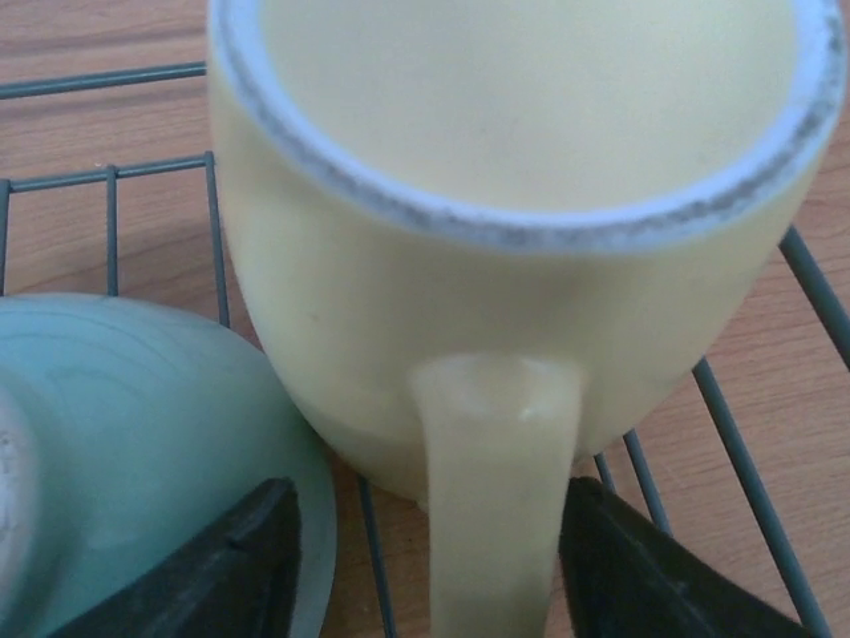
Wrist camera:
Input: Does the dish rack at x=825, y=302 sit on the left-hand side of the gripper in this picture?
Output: No.
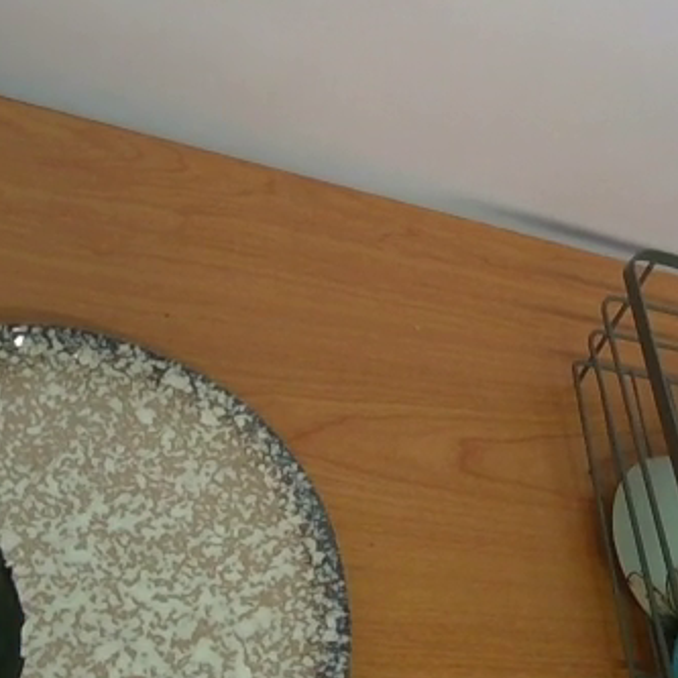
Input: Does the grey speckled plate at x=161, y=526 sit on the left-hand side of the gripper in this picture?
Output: Yes.
